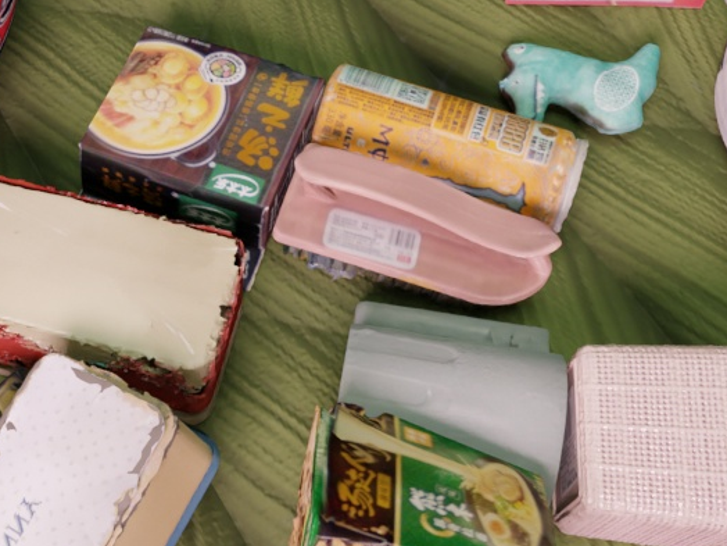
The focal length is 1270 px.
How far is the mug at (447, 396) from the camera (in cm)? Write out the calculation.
Edges: (341, 371), (567, 415)
Real size across the view: about 11.4 cm
Apparent size = sqrt((567 - 341)^2 + (415 - 371)^2) = 230 px
Depth = focal length * real size / apparent size = 1270 * 11.4 / 230 = 62.9 cm
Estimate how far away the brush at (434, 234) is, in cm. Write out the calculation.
Edges: (287, 188), (551, 272)
Real size across the view: about 14.8 cm
Apparent size = sqrt((551 - 287)^2 + (272 - 188)^2) = 277 px
Depth = focal length * real size / apparent size = 1270 * 14.8 / 277 = 67.9 cm
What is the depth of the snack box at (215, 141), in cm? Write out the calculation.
Edges: (322, 81), (246, 281)
Real size across the view: about 12.2 cm
Apparent size = sqrt((322 - 246)^2 + (281 - 81)^2) = 214 px
Depth = focal length * real size / apparent size = 1270 * 12.2 / 214 = 72.4 cm
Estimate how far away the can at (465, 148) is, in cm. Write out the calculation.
Edges: (322, 94), (577, 188)
Real size across the view: about 15.3 cm
Apparent size = sqrt((577 - 322)^2 + (188 - 94)^2) = 272 px
Depth = focal length * real size / apparent size = 1270 * 15.3 / 272 = 71.4 cm
